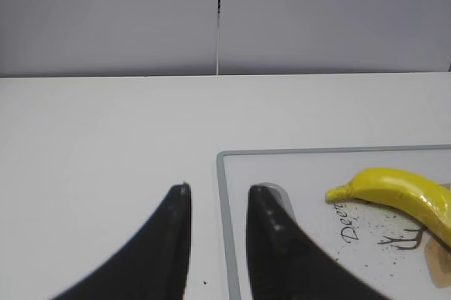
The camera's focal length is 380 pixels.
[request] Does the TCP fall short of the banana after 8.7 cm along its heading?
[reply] Yes
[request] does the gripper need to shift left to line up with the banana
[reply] No
